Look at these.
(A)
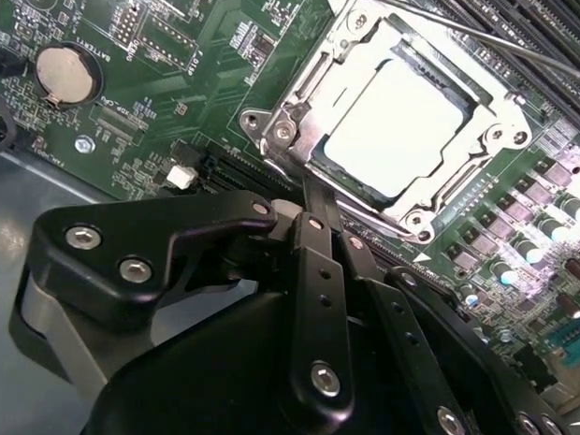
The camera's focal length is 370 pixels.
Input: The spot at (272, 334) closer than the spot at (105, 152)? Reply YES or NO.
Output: YES
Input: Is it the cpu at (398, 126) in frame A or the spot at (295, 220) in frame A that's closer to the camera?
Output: spot at (295, 220) in frame A
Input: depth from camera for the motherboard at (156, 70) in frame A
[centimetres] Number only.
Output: 14.0
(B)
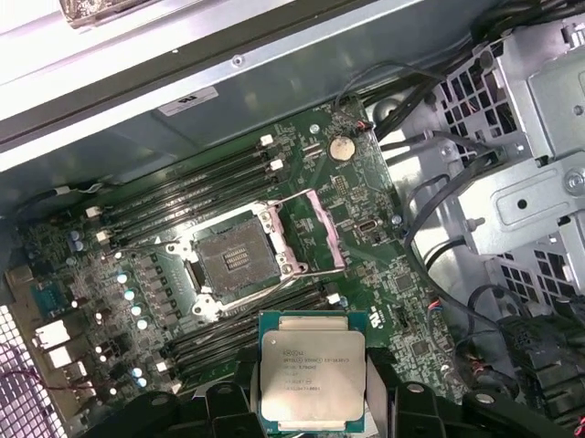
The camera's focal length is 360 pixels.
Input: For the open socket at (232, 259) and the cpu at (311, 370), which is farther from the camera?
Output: open socket
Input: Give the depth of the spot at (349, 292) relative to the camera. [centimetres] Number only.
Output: 30.5
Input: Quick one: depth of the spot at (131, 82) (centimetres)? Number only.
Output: 14.6
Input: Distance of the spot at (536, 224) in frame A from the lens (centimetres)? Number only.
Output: 17.3
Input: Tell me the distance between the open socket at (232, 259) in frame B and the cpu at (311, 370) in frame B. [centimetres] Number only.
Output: 16.8
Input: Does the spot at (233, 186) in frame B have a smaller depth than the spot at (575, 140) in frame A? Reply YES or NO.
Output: NO
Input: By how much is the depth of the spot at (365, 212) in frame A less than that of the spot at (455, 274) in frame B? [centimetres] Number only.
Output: 15.1
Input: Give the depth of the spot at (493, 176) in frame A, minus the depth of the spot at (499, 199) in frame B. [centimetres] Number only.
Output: -5.7
